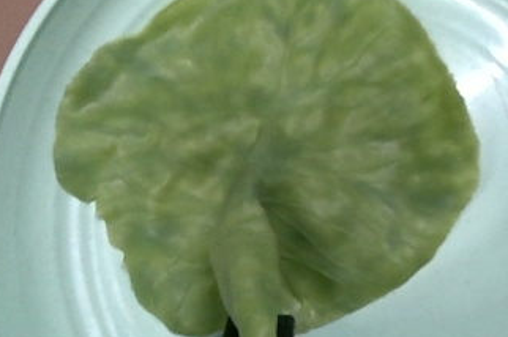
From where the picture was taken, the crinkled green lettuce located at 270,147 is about 16.0 cm away.
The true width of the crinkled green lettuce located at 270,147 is 10.1 cm.
